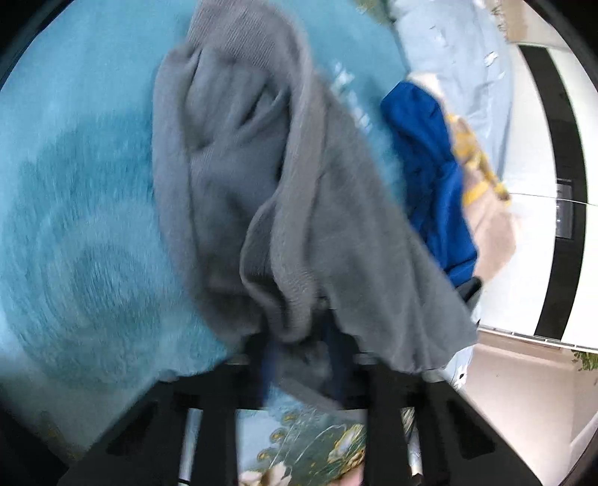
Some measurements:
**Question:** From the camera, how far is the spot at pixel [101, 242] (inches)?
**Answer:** 3.4 inches

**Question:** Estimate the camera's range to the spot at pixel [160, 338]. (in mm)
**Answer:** 110 millimeters

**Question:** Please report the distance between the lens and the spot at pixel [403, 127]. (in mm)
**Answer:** 220 millimeters

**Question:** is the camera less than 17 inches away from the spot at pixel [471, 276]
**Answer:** yes

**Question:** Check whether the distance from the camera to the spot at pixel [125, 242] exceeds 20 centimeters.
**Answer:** no

